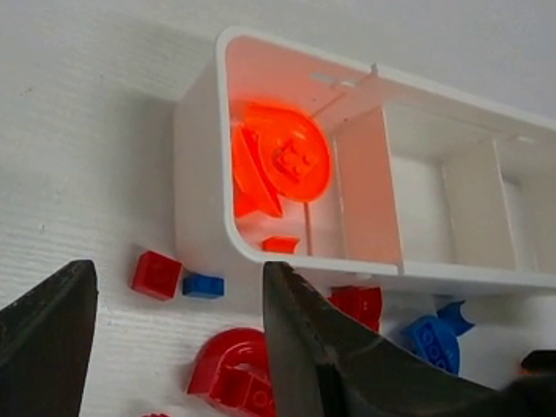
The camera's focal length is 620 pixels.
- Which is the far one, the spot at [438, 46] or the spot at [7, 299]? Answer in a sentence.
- I think the spot at [438, 46].
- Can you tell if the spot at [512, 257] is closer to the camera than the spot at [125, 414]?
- no
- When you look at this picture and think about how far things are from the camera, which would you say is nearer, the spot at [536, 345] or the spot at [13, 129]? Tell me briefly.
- The spot at [13, 129], I think.
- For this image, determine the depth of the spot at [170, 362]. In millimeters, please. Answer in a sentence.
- It's 256 millimeters away.
